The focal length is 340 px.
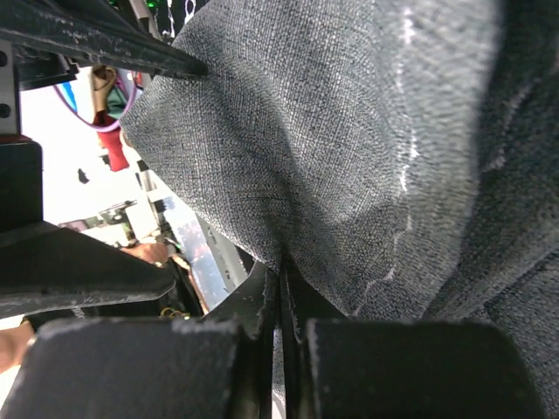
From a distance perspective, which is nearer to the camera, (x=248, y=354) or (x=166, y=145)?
(x=248, y=354)

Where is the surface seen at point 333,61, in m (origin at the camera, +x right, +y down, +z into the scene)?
(0.014, -0.043, 0.096)

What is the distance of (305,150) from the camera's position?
11.2cm

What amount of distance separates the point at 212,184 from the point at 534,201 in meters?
0.091

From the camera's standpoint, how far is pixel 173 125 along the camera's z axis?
0.120m

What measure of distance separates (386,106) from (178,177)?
74mm

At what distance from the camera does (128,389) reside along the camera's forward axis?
0.100ft

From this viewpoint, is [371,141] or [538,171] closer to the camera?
[538,171]

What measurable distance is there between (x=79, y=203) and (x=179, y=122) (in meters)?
3.097

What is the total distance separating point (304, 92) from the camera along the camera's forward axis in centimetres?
10.5

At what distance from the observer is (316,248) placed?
0.132 meters

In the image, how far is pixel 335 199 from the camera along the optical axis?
11.3 centimetres

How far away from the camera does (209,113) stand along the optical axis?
0.383 ft

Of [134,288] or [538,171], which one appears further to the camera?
[134,288]

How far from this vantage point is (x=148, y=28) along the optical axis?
12.51 inches

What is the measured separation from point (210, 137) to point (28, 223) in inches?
4.28

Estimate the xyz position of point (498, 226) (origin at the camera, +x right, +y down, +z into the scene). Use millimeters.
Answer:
(47, 3, 74)

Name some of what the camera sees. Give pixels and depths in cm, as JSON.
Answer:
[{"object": "grey napkin", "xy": [349, 131], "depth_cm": 10.1}]
